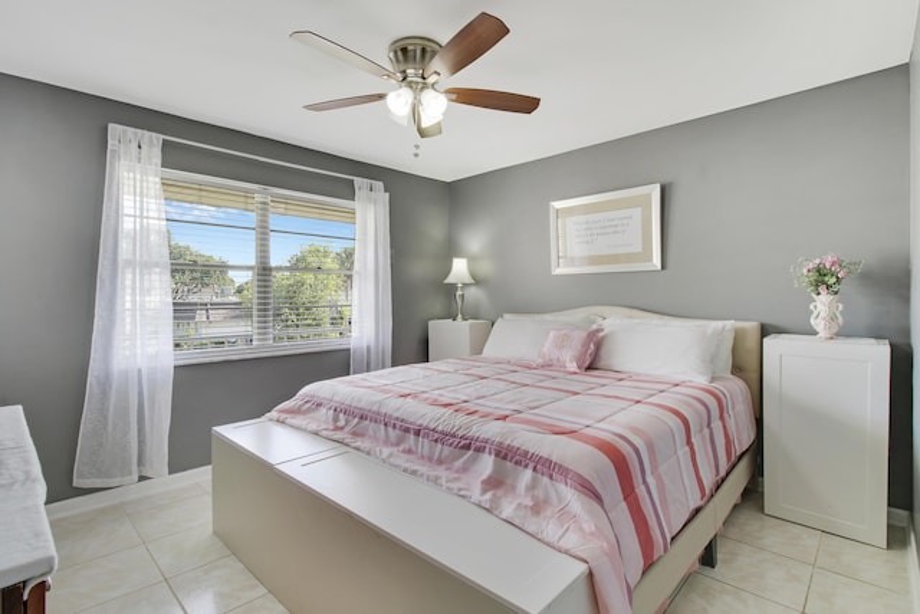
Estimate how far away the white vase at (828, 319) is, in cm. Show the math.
Edges: (826, 294), (826, 339)
Actual size: about 23.2 cm
Size in the image = 339 - 294 = 45 px
Focal length: about 450 px
Depth = focal length * actual size / size in the image = 450 * 23.2 / 45 = 232.0 cm
